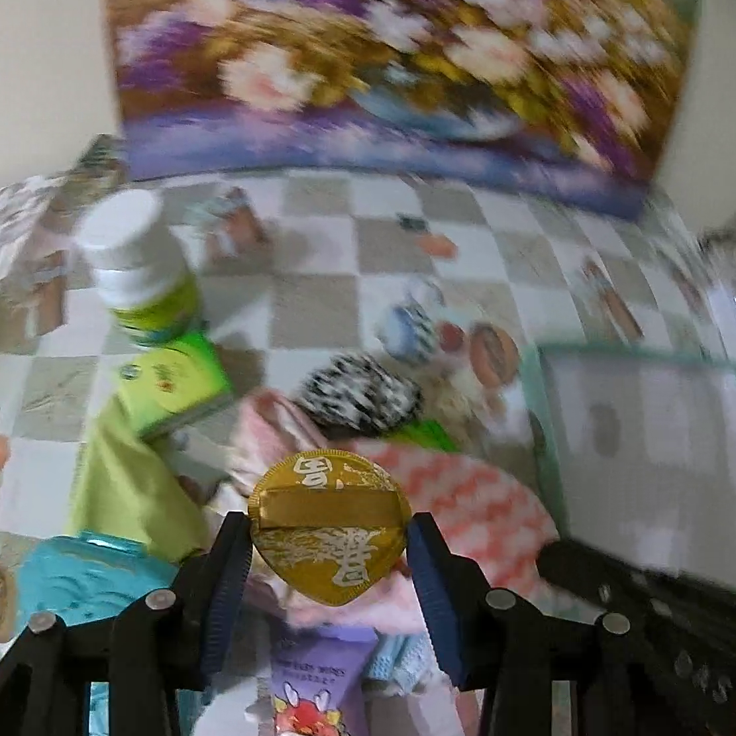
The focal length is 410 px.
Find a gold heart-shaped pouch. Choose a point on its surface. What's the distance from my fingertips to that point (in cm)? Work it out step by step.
Where the fingertips would meet: pixel (324, 525), depth ≈ 13.1 cm
Gold heart-shaped pouch: pixel (327, 527), depth ≈ 11.9 cm
Ahead = object depth − fingertip depth = 11.9 − 13.1 = -1.2 cm
Right of the fingertips ≈ 0.1 cm
Down from the fingertips ≈ -0.2 cm
Distance = √(ahead² + right² + down²) = √((-1.2)² + 0.1² + (-0.2)²) = 1.2 cm
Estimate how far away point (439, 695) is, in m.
0.182
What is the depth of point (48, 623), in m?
0.064
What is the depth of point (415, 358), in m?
0.262
